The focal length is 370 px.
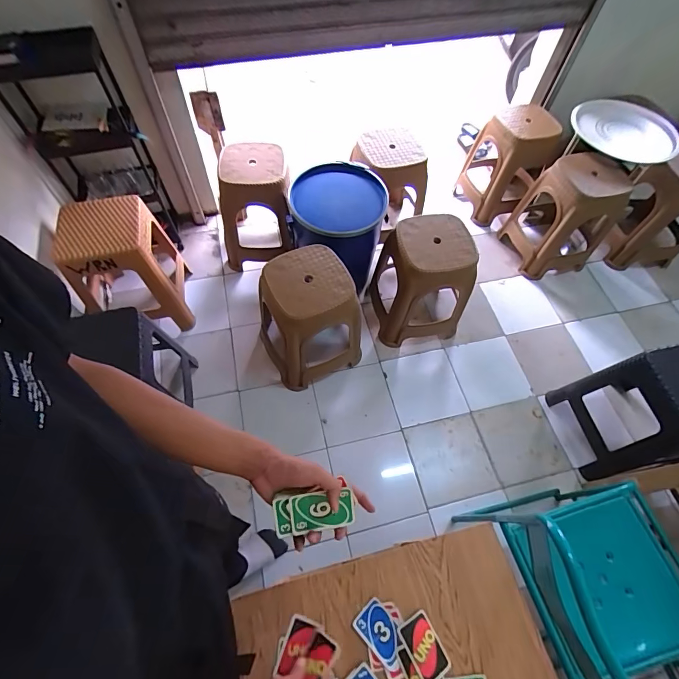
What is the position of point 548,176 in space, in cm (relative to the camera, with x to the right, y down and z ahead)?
(95.8, -74.7, 172.1)

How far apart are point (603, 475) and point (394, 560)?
1070mm

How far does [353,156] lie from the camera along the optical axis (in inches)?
66.17

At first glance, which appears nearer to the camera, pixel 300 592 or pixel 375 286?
pixel 300 592

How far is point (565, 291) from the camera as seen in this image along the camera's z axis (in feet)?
6.272

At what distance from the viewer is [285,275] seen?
1.233m

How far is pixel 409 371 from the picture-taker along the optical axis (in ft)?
5.241

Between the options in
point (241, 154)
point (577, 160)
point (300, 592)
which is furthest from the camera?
point (577, 160)

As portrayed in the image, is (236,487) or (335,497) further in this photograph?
(236,487)

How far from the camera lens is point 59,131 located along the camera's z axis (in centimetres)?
132.0

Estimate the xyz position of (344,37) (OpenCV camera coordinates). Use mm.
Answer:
(18, -1228, 1524)

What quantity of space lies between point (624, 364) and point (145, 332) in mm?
1517

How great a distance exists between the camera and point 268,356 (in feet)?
5.002

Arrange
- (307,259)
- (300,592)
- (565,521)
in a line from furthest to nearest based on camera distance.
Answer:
(307,259) > (565,521) > (300,592)

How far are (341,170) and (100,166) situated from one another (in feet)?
3.271

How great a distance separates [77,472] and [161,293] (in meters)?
1.289

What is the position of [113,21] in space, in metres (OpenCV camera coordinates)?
(-0.701, -0.984, 1.160)

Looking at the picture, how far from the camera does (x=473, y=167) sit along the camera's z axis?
7.474 ft

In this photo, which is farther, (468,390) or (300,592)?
(468,390)

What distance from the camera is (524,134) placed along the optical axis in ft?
5.778

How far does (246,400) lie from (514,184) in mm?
1936

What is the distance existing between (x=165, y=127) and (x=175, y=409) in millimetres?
1488

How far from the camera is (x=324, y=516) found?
50.1 centimetres
